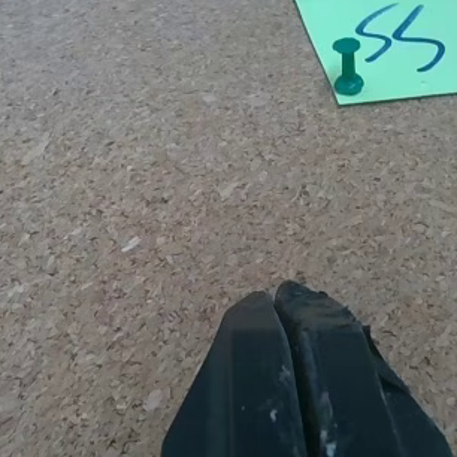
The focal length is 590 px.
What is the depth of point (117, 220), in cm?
12.6
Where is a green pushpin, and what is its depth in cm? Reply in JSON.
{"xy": [348, 67], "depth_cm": 15.3}
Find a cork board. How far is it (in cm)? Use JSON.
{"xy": [51, 241], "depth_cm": 12.3}
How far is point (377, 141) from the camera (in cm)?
14.1
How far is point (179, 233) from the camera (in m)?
0.123
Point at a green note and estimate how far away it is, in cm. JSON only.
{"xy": [409, 36], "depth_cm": 17.3}
